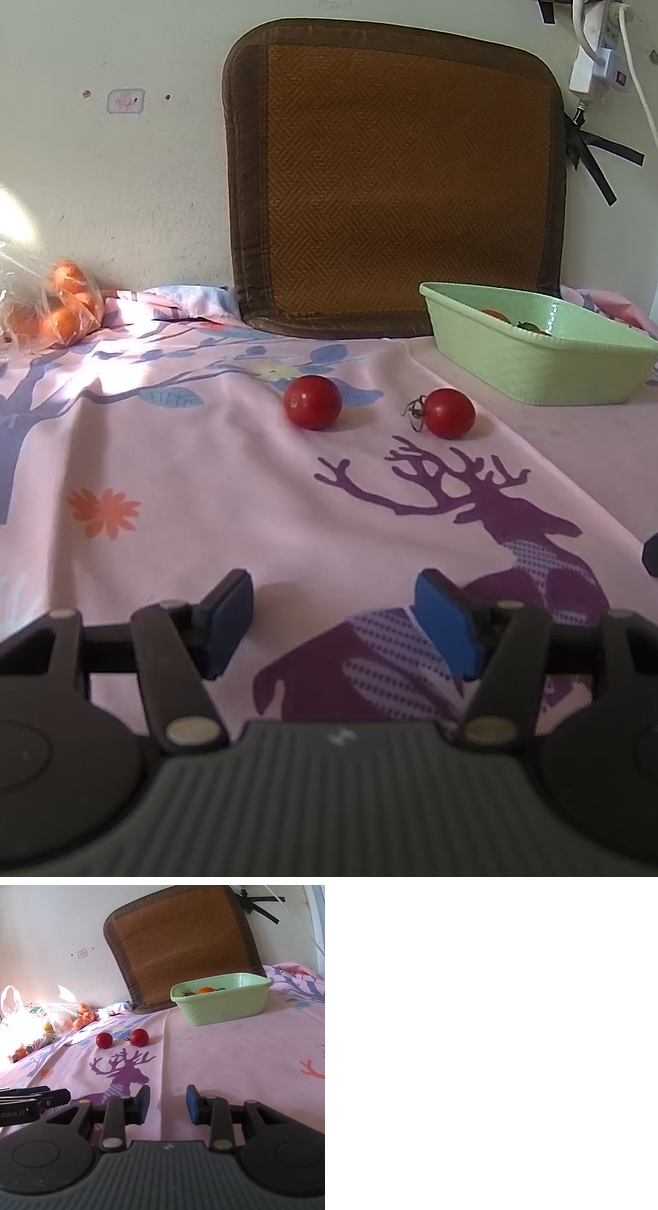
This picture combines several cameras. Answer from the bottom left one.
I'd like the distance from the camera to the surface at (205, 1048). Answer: 8.8 inches
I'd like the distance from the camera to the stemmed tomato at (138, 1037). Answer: 10.6 inches
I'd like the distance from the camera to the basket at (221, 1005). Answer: 10.1 inches
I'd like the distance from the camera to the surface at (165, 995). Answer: 19.5 inches
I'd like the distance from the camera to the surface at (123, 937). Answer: 17.0 inches
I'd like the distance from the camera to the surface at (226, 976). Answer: 14.9 inches
